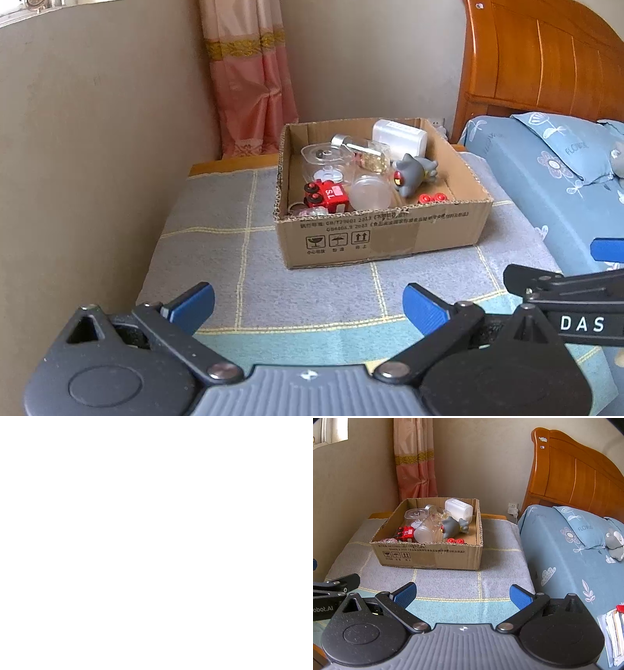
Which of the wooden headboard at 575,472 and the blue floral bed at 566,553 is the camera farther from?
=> The wooden headboard.
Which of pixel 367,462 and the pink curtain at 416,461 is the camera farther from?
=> The pink curtain at 416,461.
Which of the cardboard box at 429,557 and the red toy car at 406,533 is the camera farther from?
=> The red toy car.
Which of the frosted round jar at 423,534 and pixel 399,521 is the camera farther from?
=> Pixel 399,521.
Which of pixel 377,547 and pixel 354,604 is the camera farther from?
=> Pixel 377,547.
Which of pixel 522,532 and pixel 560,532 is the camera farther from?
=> Pixel 522,532.
